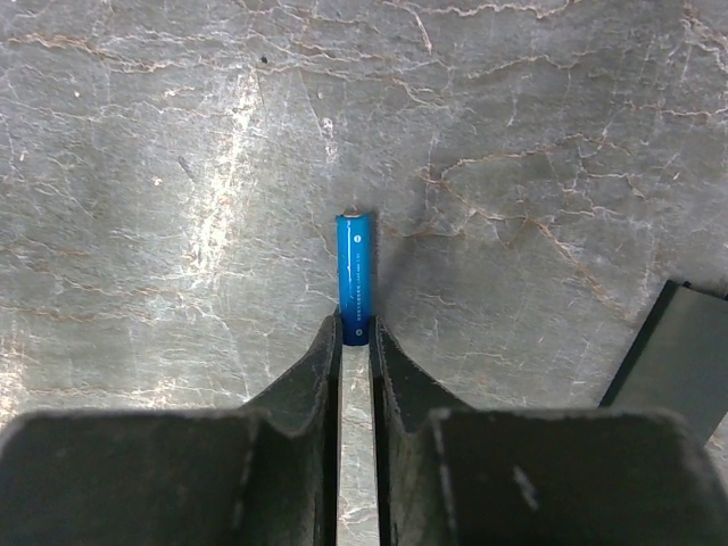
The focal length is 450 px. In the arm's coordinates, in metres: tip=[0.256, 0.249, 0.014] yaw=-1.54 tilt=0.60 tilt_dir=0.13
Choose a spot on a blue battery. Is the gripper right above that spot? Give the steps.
Blue battery: pixel (354, 273)
Where the gripper would land: (355, 328)
Offset right in the image ≈ 0.001 m
Offset up in the image ≈ 0.020 m
Image right, in the arm's axes = (cos(yaw), sin(yaw)) = (cos(-1.54), sin(-1.54)) = (0.031, -1.000)
Image up, in the arm's axes = (-sin(yaw), cos(yaw)) = (1.000, 0.031)
Move = offset right × image right + offset up × image up = 0.001 × (0.031, -1.000) + 0.020 × (1.000, 0.031) = (0.020, 0.000) m
Goal = tip + move = (0.256, 0.249) + (0.020, 0.000) = (0.276, 0.249) m
Distance to move = √(0.020² + 0.000²) = 0.02000 m
Lined up (within 0.02 m)? 0.02000 ≥ 0.02, so no
